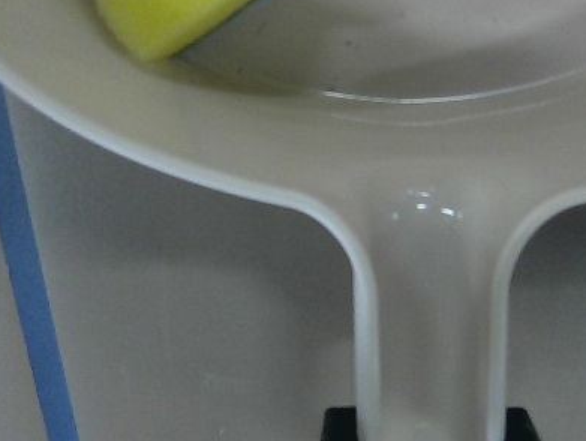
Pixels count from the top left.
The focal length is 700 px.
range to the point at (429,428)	0.148 m
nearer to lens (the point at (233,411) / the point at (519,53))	the point at (519,53)
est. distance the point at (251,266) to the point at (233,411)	0.051 m
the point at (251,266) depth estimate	0.212 m
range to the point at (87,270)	0.215 m
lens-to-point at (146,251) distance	0.212 m
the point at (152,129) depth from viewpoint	0.153 m
